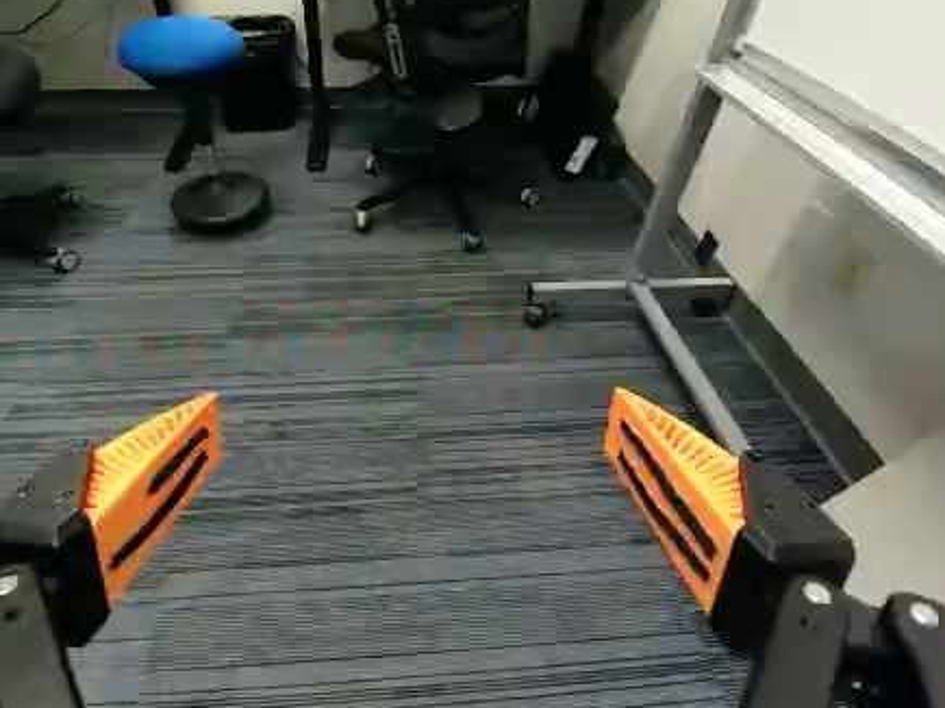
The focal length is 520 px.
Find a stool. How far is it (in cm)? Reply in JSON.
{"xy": [177, 53], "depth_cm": 130.9}
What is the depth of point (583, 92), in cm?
203.9
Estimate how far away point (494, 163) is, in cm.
209.4
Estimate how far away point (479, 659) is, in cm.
84.4
